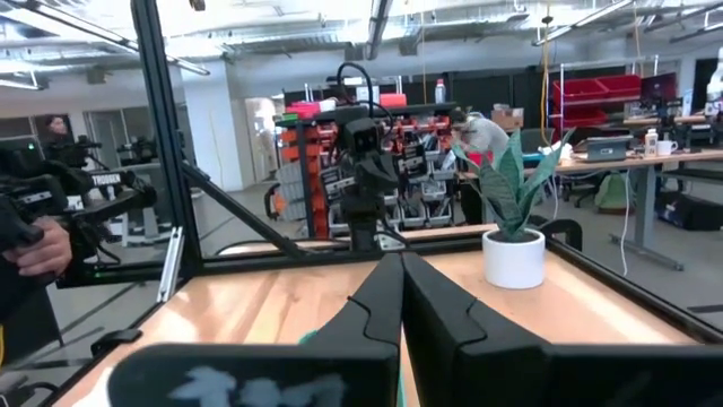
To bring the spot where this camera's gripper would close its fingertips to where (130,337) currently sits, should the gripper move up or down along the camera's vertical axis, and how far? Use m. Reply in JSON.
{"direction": "down", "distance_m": 0.170}

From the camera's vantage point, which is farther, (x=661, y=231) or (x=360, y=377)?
(x=661, y=231)

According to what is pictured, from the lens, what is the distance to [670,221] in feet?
10.444

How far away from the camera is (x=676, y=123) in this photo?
2.478 m

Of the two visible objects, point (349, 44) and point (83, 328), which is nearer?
point (83, 328)

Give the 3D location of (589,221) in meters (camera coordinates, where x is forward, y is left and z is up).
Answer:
(3.470, -2.153, -0.156)

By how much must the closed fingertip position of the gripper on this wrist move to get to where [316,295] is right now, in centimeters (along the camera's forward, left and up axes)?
(50.8, 8.7, -13.4)

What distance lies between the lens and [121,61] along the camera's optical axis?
451.8 cm

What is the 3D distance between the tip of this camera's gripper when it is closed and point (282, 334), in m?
0.443

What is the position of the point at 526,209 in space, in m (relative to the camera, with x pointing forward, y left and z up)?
(0.565, -0.253, -0.008)

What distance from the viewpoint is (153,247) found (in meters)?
2.879

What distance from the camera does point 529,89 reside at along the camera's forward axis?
4062 millimetres

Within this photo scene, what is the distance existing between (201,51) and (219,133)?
1.038 meters

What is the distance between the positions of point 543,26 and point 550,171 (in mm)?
4924

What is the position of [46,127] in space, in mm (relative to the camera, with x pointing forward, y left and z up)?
(4395, 3806, 932)

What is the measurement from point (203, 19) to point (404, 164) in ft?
14.936

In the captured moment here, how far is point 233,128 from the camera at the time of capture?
16.027ft

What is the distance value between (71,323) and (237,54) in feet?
12.062

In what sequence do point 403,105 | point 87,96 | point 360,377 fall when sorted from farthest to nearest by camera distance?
point 87,96 → point 403,105 → point 360,377

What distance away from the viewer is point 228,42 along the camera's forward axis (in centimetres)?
458.7

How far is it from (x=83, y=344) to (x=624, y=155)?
3.437 meters

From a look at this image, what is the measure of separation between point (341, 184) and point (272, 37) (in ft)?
15.200

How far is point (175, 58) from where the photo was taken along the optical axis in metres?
4.623

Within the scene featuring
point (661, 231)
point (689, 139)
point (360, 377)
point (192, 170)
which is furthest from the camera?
point (661, 231)

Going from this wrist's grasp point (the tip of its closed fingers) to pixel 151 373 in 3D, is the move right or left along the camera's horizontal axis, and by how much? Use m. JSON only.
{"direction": "left", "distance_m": 0.031}

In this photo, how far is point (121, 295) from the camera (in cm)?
279.5
